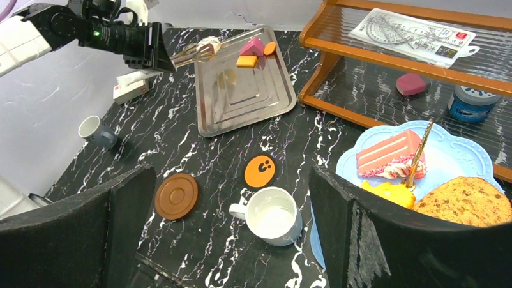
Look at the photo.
(1) If I tell you to grab whichever is farther left in the image, which do you take, the pink cake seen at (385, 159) or the white mug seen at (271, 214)?
Solution: the white mug
(2) Is pulling the white mug to the left in the photo a way to move it away from the pink cake?
Solution: yes
(3) If a lamp at the camera lit two equally pale objects, which would get more light, the pink cake or the white mug?
Solution: the pink cake
(4) Switching sharp focus from the pink cake to the white mug, should the focus distance move nearer or farther?
Solution: farther
